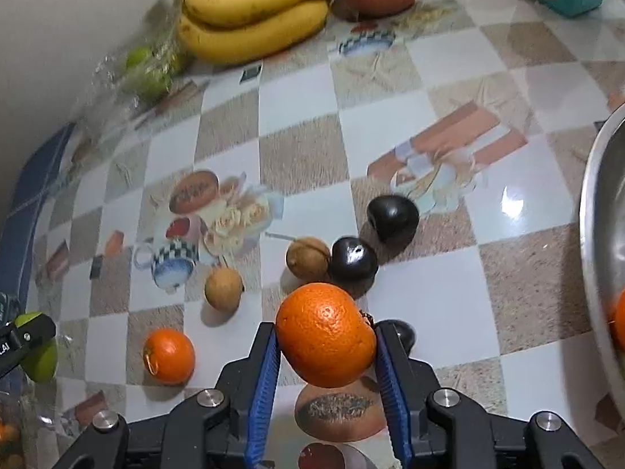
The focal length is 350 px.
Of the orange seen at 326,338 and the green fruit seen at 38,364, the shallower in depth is the orange.
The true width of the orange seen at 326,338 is 2.7 centimetres.
